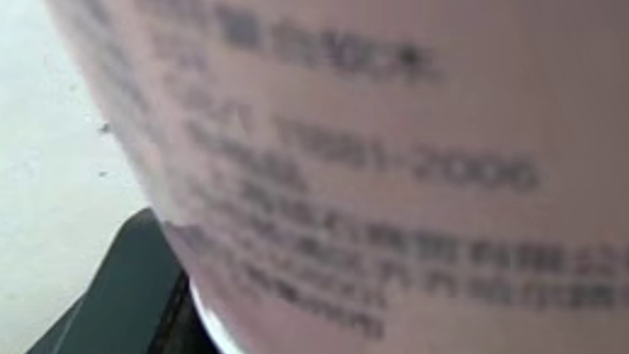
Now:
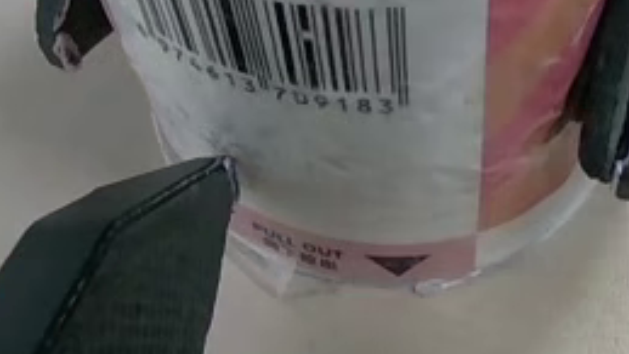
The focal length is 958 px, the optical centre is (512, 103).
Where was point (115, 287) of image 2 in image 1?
on the gripper
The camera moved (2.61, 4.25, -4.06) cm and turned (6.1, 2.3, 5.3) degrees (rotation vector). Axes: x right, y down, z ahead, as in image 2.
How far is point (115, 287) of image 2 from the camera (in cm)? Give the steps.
Match in image 1: it moves with the camera, so can't triangulate
Depth ≈ 7.3 cm
